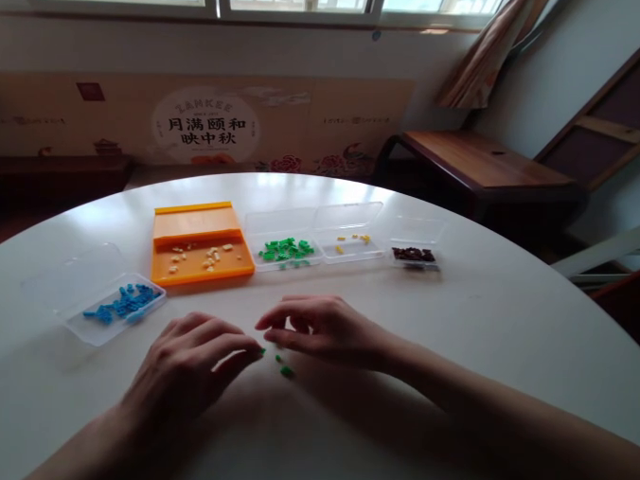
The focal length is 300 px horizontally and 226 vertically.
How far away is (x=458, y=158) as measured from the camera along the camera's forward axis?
1.559m

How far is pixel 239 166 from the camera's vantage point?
1.848 meters

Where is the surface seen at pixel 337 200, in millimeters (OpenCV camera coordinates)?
(147, -474, 2734)

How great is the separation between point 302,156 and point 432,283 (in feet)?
5.625

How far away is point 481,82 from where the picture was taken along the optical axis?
175.1cm

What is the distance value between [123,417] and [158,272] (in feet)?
0.702

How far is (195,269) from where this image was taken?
37.8 centimetres

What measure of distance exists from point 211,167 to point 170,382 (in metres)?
1.836

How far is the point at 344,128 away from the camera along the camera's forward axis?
182.2 centimetres

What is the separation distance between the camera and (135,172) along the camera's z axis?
1616 millimetres

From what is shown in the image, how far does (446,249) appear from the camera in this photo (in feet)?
1.527

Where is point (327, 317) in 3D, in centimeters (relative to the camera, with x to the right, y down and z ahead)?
(0.5, 8.8, 26.3)

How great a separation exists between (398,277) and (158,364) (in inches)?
12.33

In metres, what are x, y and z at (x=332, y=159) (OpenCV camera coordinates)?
(0.078, -0.717, 2.033)

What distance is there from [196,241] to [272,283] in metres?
0.138

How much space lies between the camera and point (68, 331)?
0.280m

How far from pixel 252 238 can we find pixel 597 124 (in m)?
1.653

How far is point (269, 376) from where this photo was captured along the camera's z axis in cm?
28.4
